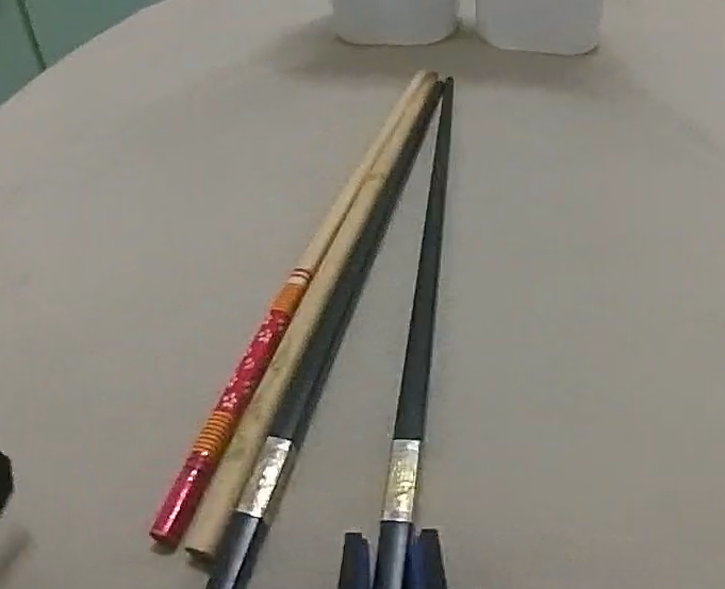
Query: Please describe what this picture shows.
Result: Four chopsticks, two black with silvery bands, one plain and one with a red and orange patterned end, lie on a beige surface with two white objects behind them and dark gripper fingers at the bottom edge.
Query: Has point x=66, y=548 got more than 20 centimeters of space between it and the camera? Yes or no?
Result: No
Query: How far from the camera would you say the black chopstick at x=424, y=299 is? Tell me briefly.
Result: 17.0 centimeters, roughly.
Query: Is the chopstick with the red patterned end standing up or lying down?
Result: Lying down
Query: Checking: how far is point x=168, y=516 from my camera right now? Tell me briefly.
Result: That's 12.7 centimeters.
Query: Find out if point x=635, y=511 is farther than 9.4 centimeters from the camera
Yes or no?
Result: Yes
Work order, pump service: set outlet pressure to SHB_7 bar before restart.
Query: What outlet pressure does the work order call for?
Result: The work order calls for an outlet pressure of SHB_7 bar.
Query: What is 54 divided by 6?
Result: Nine
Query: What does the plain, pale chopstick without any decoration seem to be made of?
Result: It seems to be made of wood or bamboo.
